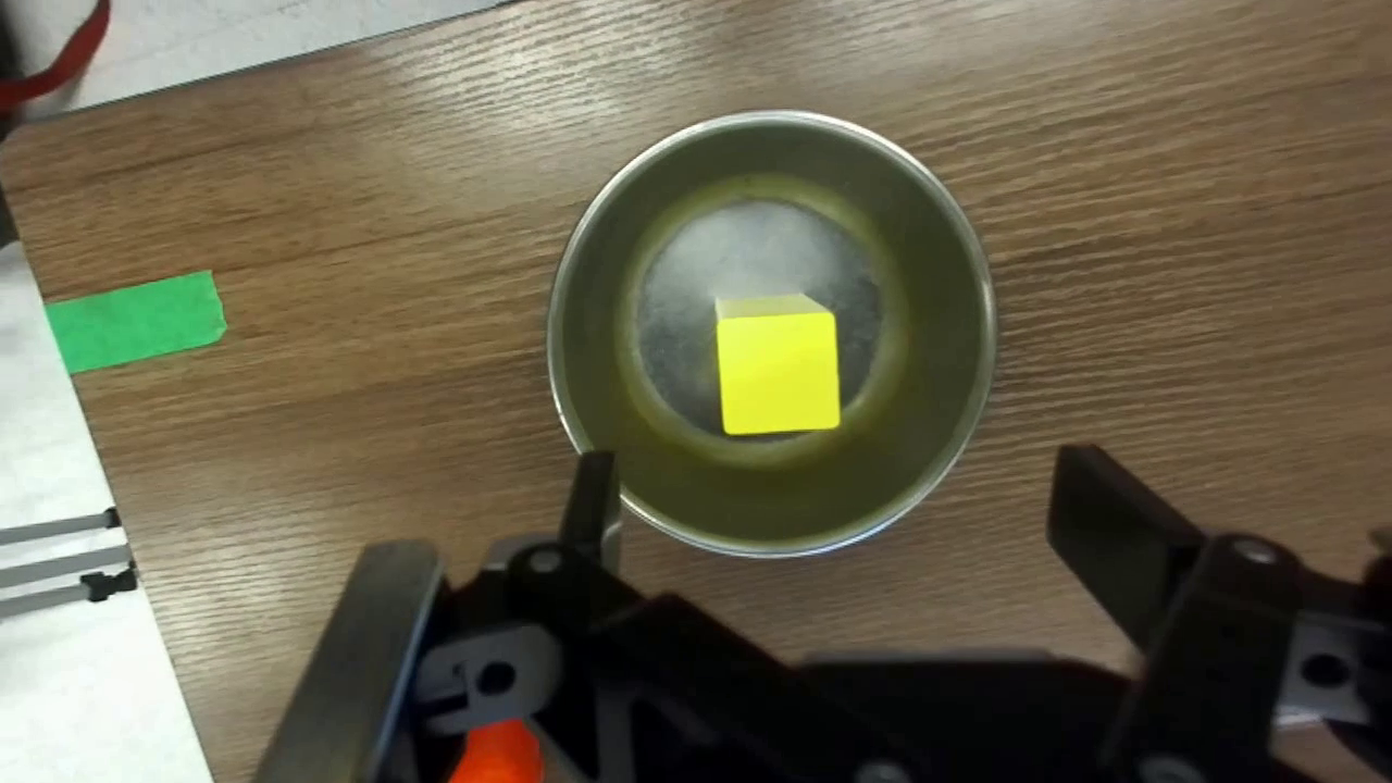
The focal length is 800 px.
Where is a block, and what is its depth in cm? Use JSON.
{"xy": [778, 376], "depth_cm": 18.5}
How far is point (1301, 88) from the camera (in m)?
0.239
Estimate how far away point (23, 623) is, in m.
1.137
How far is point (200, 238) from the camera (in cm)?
26.6
